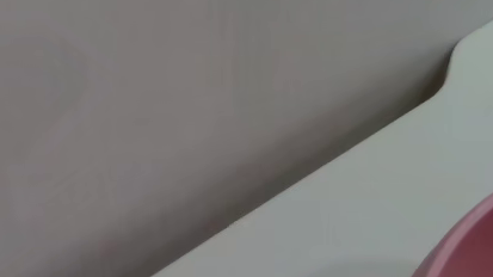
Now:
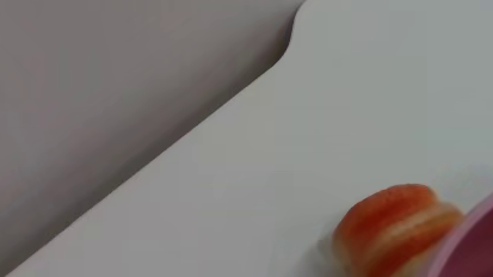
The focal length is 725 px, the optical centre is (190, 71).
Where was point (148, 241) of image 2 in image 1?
[305, 254]
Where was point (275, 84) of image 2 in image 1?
[432, 117]
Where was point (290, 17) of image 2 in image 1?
[445, 55]
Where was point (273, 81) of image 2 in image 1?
[431, 114]
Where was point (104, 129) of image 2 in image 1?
[264, 141]
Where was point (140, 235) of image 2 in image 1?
[296, 248]
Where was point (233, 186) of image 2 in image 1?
[390, 213]
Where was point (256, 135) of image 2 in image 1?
[413, 165]
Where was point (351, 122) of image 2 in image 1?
out of view
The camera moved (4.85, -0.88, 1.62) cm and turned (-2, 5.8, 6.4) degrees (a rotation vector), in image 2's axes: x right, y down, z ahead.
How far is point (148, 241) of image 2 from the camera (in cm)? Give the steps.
Match in image 1: (305, 254)
Lens distortion: small
Without the rotation = (305, 254) rotated by (2, -5.8, -6.4) degrees = (248, 216)
Parallax in x = 248 − 148 = 100 px
Pixels from centre = 248 − 190 = 58 px
Depth = (focal length × move right − pixels from centre × move ahead) ÷ parallax = (725 × 4.85 − 58 × 1.62) ÷ 100 = (3516.25 − 93.96) ÷ 100 = 3422.29 ÷ 100 = 34.2 cm
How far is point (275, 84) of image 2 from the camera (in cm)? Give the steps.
Match in image 1: (432, 117)
Lens distortion: small
Without the rotation = (432, 117) rotated by (2, -5.8, -6.4) degrees = (355, 68)
Parallax in x = 355 − 275 = 80 px
Pixels from centre = 355 − 190 = 165 px
Depth = (focal length × move right − pixels from centre × move ahead) ÷ parallax = (725 × 4.85 − 165 × 1.62) ÷ 80 = (3516.25 − 267.3) ÷ 80 = 3248.95 ÷ 80 = 40.6 cm
